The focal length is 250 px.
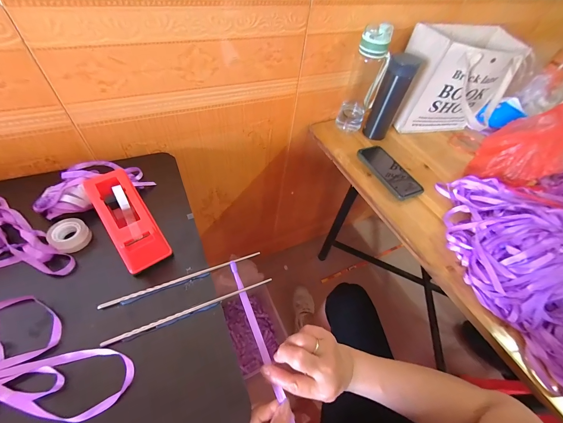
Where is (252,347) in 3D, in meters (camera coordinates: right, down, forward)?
(-0.107, 0.501, 0.925)

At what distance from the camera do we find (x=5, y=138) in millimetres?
427

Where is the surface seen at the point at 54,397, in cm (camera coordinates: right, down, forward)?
(-25.0, 20.4, 27.6)

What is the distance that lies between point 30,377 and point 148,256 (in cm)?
16.8

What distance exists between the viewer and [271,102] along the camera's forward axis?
0.599m

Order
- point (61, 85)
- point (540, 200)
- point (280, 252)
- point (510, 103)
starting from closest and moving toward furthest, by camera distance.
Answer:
point (61, 85), point (540, 200), point (510, 103), point (280, 252)

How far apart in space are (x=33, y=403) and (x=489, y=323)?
0.610 m

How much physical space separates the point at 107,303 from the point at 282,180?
1.975ft

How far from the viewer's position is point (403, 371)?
1.171 ft

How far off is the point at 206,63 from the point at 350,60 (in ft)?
1.082

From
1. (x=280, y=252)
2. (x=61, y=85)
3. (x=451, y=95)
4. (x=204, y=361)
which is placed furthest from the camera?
(x=280, y=252)

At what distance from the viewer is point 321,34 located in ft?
1.750

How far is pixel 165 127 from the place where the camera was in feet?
1.723

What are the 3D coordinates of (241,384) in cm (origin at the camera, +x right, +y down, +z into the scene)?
(-4.8, 20.5, 29.8)

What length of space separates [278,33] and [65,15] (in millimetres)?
335

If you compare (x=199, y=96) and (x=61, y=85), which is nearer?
(x=61, y=85)

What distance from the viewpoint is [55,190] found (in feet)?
1.290

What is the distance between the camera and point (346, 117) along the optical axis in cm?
66.3

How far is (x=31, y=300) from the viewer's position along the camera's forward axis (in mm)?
329

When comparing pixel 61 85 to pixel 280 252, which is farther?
pixel 280 252

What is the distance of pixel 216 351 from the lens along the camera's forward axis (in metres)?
0.312

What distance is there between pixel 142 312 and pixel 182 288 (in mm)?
56
